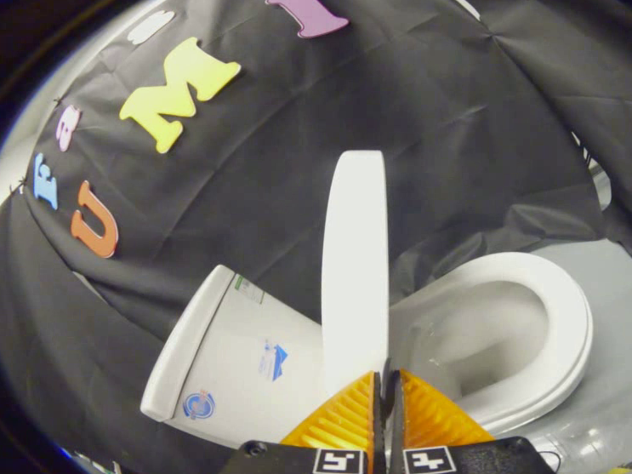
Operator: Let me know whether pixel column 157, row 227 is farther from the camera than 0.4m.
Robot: yes
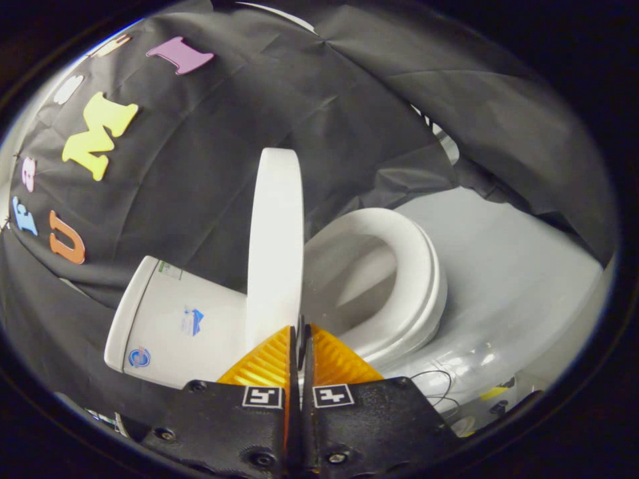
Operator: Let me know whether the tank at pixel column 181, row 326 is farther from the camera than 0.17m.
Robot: yes
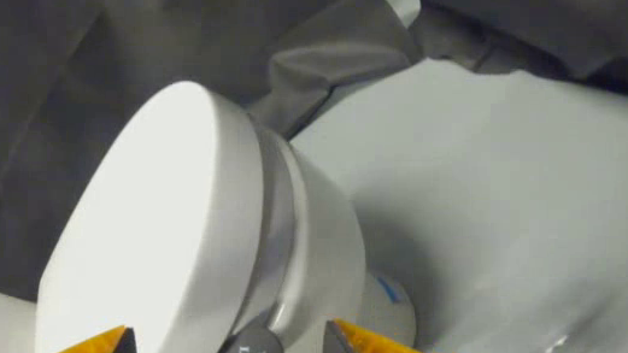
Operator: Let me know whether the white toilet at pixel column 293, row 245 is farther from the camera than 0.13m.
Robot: yes
